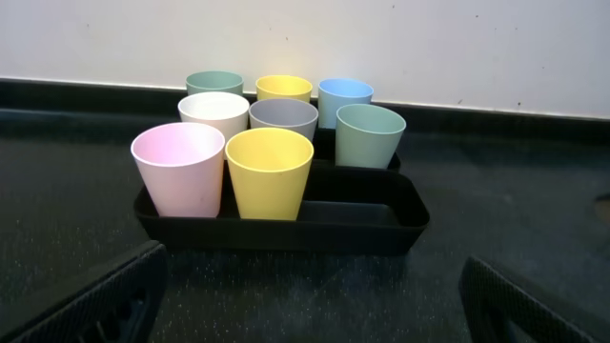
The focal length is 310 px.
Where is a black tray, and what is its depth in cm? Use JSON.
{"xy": [363, 213], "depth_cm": 33.4}
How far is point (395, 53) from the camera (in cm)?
44.6
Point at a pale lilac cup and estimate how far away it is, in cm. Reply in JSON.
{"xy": [176, 149], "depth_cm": 28.9}
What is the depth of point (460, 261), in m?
0.29
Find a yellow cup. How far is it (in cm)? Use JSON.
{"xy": [270, 151], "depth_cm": 29.6}
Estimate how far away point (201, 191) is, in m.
0.26
